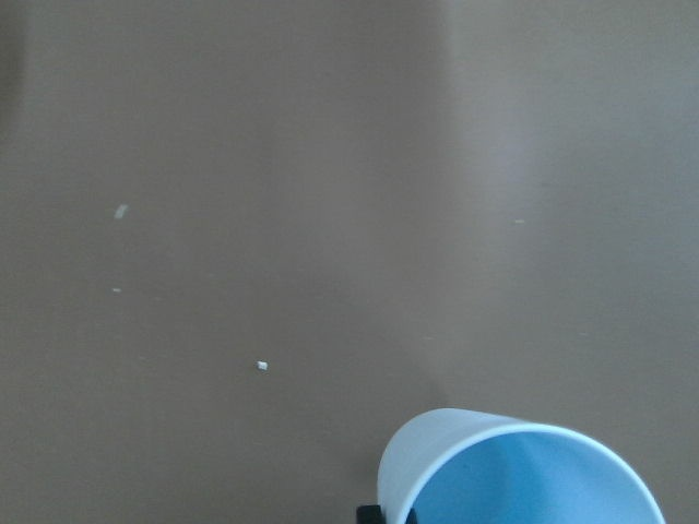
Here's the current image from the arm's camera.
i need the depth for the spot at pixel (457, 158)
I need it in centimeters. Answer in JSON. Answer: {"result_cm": 26.0}
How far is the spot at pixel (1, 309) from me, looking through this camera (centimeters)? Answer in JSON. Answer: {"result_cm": 23.1}
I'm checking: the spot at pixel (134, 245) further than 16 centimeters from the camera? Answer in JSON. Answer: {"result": true}
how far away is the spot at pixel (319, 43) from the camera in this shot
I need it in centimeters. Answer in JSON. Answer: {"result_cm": 26.2}
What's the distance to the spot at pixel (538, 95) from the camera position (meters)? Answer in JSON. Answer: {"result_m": 0.269}
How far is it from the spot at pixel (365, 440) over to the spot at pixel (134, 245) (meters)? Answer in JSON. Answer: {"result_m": 0.142}
